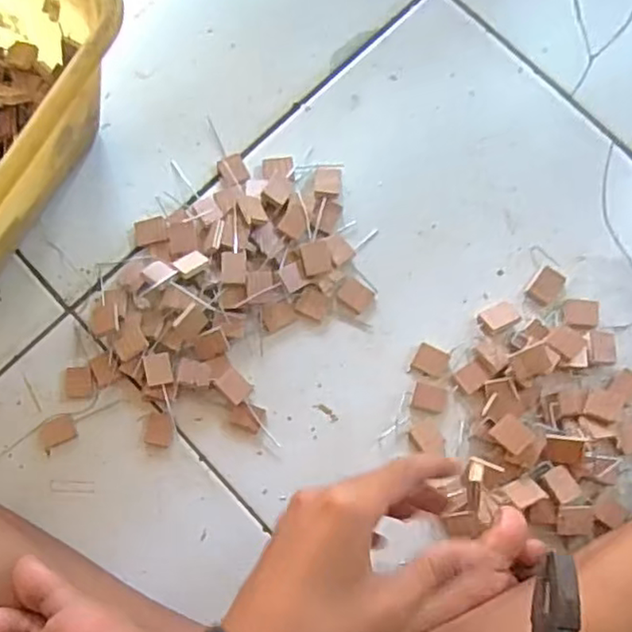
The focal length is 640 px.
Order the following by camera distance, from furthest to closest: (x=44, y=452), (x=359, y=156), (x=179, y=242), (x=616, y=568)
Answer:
(x=359, y=156) → (x=179, y=242) → (x=44, y=452) → (x=616, y=568)

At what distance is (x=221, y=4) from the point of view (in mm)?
579

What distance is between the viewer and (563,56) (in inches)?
23.38

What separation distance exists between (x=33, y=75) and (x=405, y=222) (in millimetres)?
312

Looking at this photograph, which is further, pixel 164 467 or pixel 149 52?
pixel 149 52

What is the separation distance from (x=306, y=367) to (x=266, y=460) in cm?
7.7

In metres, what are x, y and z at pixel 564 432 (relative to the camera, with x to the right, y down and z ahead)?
(0.169, 0.088, 0.495)

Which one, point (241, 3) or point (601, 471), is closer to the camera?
point (601, 471)

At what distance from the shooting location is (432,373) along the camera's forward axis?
50.6cm

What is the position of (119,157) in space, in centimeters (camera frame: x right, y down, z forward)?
(-16.4, -12.6, 52.8)

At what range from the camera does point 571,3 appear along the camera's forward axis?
0.608 meters

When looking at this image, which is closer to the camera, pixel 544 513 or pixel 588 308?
pixel 544 513

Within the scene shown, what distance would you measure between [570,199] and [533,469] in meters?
0.210

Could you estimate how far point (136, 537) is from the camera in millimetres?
444

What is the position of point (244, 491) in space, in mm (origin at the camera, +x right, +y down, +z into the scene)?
(-56, 132, 466)

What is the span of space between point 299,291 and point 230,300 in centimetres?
5.4

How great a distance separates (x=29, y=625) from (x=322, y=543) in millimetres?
202

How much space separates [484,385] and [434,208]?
5.67 inches

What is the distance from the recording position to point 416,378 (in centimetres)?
50.5

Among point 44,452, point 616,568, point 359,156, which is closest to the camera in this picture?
point 616,568

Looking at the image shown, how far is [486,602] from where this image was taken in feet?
1.339

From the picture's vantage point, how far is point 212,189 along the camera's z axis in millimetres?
526

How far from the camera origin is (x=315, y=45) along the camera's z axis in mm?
577
